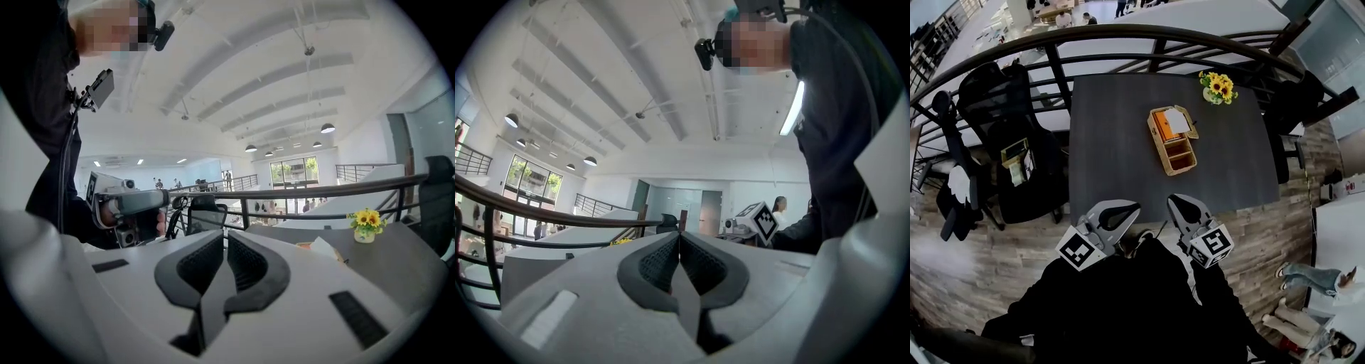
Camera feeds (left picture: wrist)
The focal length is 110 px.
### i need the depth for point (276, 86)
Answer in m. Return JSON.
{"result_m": 2.49}

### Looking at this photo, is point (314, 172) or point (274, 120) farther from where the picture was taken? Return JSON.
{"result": "point (314, 172)"}

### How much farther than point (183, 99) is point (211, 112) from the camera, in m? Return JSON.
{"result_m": 0.95}

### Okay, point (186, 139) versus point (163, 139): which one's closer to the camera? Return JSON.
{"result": "point (163, 139)"}

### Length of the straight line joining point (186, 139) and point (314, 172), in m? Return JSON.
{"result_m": 7.04}

